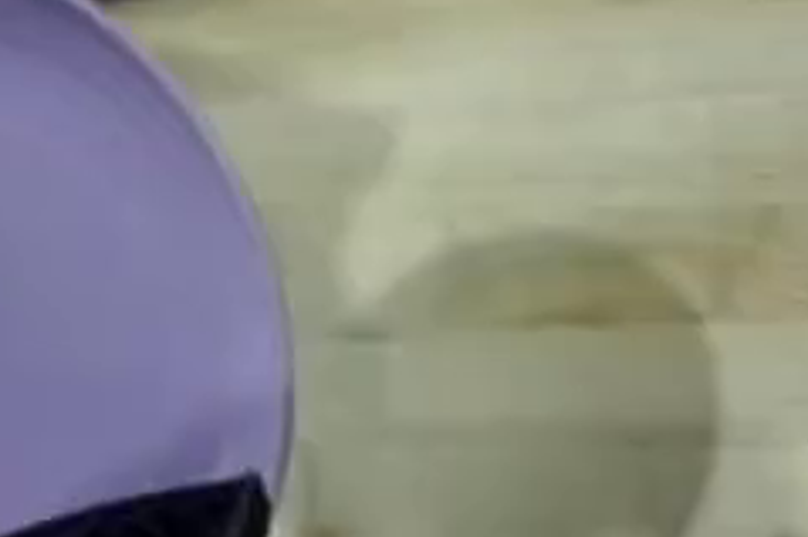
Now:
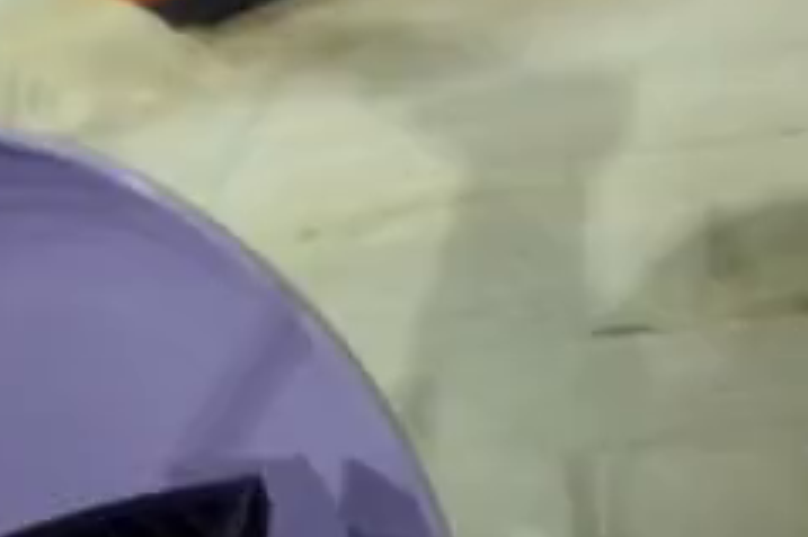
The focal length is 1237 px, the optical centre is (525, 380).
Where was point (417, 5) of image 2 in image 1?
[207, 36]
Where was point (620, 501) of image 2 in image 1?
[349, 482]
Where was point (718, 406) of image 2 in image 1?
[446, 402]
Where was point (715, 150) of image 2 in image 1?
[465, 188]
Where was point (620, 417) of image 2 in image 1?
[357, 408]
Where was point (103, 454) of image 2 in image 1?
out of view
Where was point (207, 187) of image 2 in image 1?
out of view
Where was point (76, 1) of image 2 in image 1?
out of view
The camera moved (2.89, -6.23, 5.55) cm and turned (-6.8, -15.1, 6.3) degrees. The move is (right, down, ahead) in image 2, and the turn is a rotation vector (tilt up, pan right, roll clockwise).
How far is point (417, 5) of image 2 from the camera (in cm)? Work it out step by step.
Match in image 1: (207, 36)
Lens distortion: small
Corrected for the turn = (207, 36) rotated by (6.8, 15.1, -6.3) degrees = (490, -93)
Shift in y = -93 - 5 = -98 px
Pixels from centre = -93 - 380 = -473 px
Depth = (focal length × move down - pixels from centre × move ahead) / shift = (1237 × (-6.23) - (-473) × 5.55) / (-98) = (-7706.51 - (-2625.15)) / (-98) = -5081.36 / (-98) = 51.9 cm
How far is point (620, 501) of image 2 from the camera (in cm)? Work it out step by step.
Match in image 1: (349, 482)
Lens distortion: small
Corrected for the turn = (349, 482) rotated by (6.8, 15.1, -6.3) degrees = (681, 335)
Shift in y = 335 - 501 = -166 px
Pixels from centre = 335 - 380 = -45 px
Depth = (focal length × move down - pixels from centre × move ahead) / shift = (1237 × (-6.23) - (-45) × 5.55) / (-166) = (-7706.51 - (-249.75)) / (-166) = -7456.76 / (-166) = 44.9 cm
